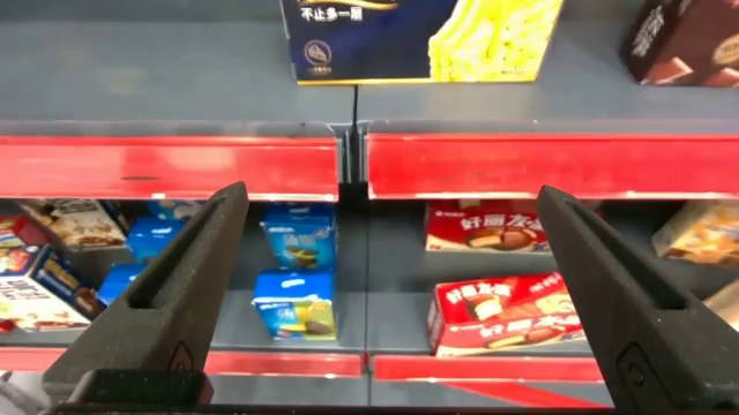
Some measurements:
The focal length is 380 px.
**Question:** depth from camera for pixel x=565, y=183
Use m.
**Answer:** 0.232 metres

